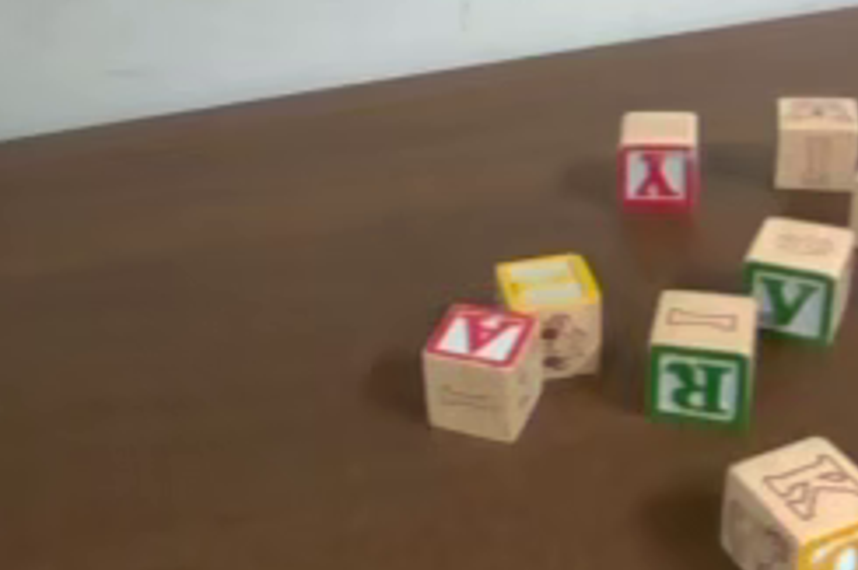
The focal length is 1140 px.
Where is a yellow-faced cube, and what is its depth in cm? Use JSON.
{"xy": [544, 288], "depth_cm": 38.4}
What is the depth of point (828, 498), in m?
0.288
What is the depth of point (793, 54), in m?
0.598
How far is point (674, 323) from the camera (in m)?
0.357
